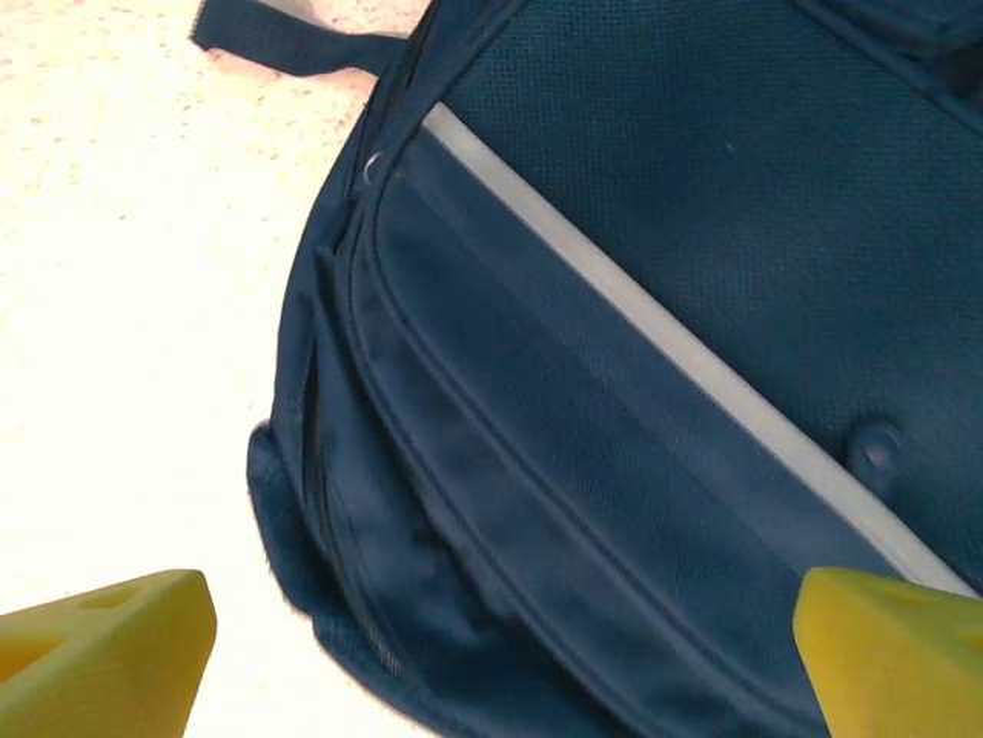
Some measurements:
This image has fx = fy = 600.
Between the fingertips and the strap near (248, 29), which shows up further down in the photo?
In the photo, the fingertips appear further down.
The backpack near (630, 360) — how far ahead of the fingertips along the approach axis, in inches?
About 3.8 inches along the axis.
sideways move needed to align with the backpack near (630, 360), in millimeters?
39 millimeters to the right or so.
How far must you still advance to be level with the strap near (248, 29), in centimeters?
Estimated 23.9 centimeters.
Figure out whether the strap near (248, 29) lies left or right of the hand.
Left.
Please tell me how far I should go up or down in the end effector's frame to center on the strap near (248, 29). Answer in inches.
Go 3.7 inches up.
